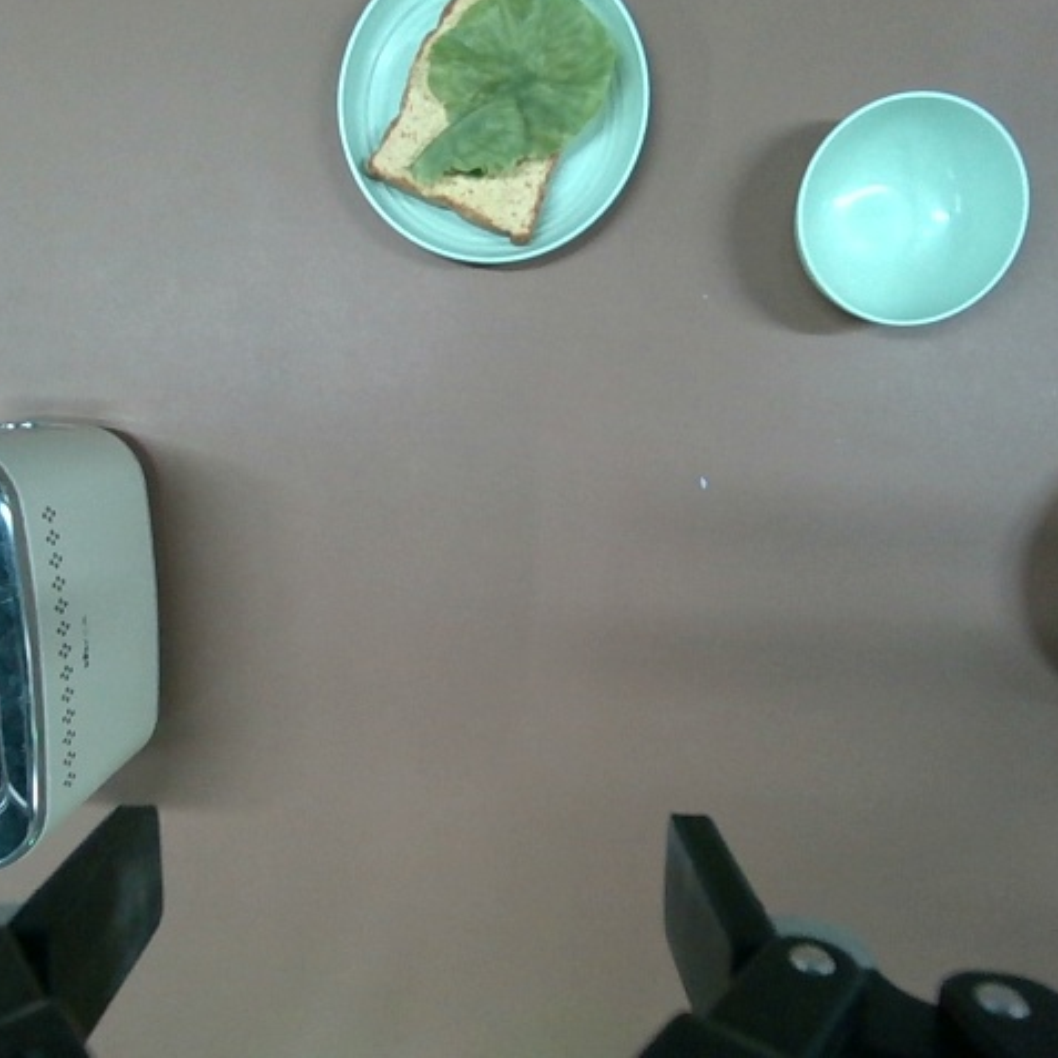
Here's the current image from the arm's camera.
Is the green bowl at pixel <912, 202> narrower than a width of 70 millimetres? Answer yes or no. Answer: No
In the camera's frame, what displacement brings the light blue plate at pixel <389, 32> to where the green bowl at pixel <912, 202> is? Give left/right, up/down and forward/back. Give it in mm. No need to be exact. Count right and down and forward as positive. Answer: (336, 113, -7)
